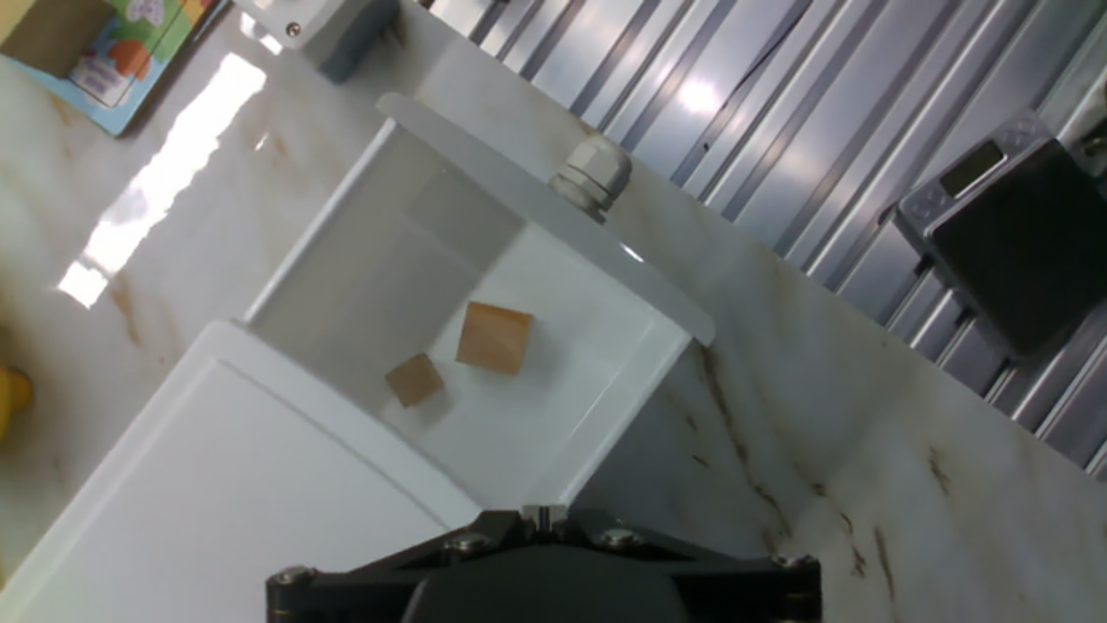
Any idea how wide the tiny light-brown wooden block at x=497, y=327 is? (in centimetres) 3.0 cm
